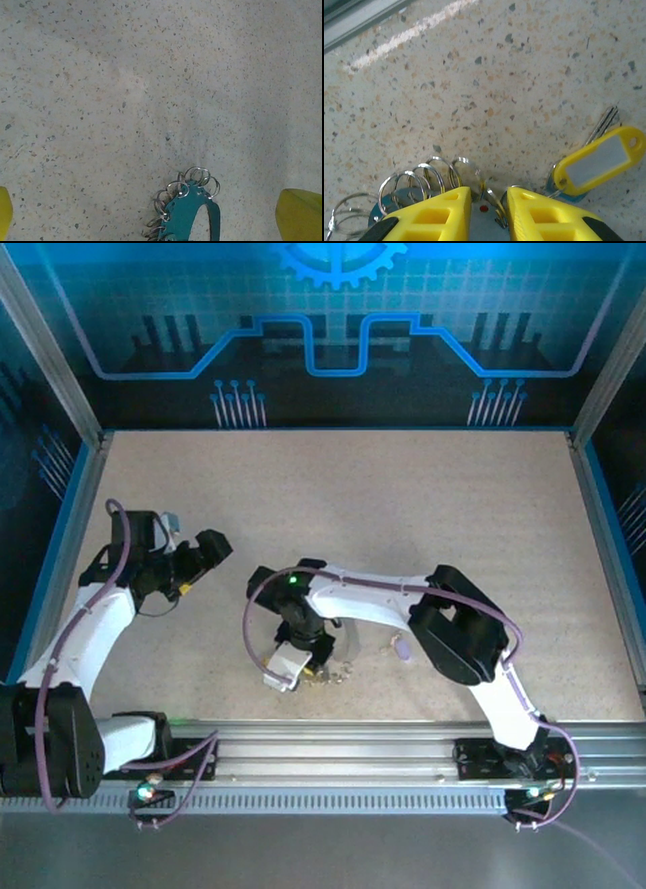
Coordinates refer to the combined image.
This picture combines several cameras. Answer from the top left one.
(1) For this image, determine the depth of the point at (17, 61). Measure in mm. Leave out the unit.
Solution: 173
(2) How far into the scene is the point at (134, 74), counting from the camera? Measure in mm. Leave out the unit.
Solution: 240
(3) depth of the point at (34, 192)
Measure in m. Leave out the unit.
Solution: 0.191
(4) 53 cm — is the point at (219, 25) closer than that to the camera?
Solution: yes
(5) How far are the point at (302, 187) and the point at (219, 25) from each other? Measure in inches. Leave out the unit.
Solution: 14.6
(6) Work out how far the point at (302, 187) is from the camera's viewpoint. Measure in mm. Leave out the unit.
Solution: 531
